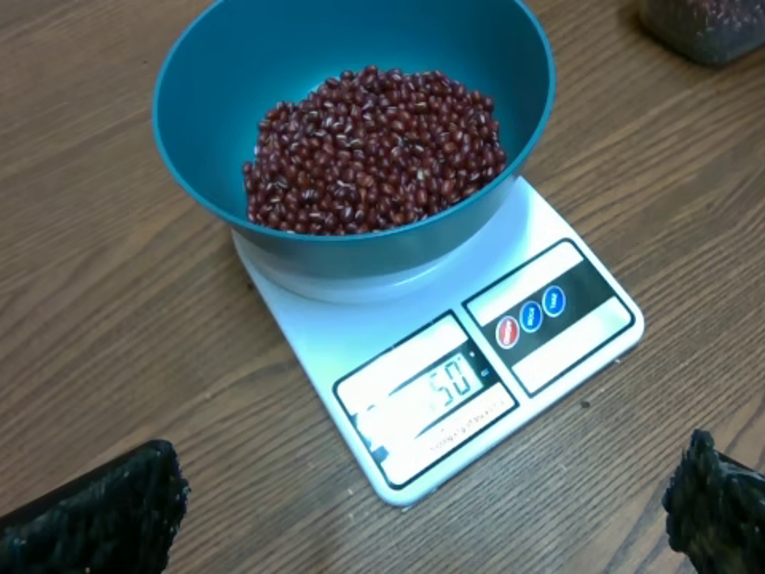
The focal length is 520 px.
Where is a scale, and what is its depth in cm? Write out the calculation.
Pixel: (443, 348)
Opposite edges: (309, 377), (566, 223)
Apparent size = √((566 − 309)² + (377 − 223)²) = 300 px
Real size ≈ 15.1 cm
Depth = focal length × real size ÷ apparent size = 520 × 15.1 ÷ 300 = 26.2 cm
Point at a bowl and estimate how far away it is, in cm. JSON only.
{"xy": [260, 48], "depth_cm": 26.1}
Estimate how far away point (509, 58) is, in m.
0.245
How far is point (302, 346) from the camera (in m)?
0.247
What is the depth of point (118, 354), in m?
0.271
